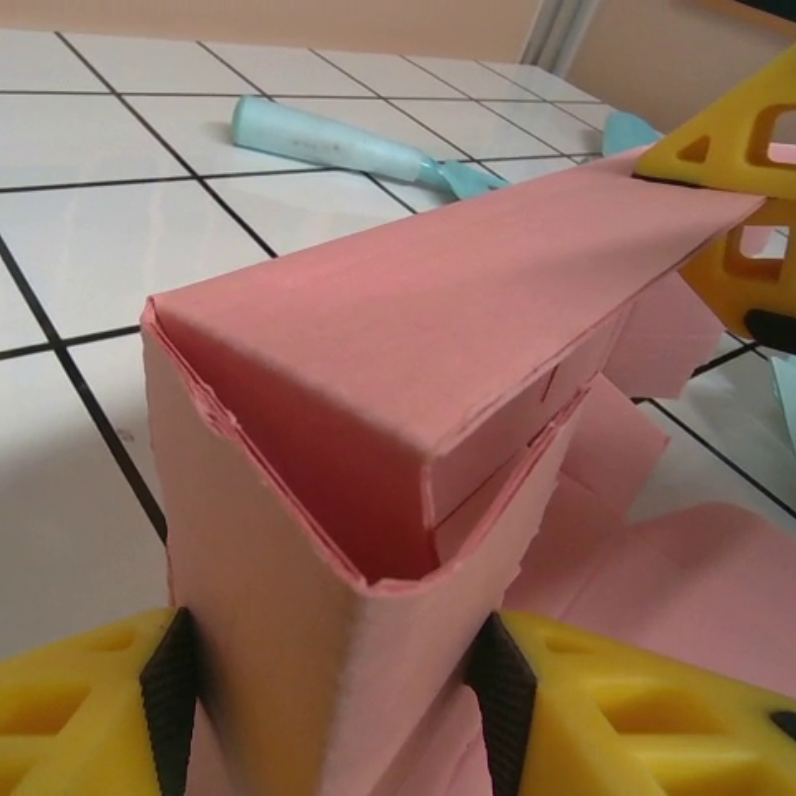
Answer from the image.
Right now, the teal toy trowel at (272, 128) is 30 centimetres from the gripper tips.
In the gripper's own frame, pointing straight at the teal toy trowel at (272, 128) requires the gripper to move up.
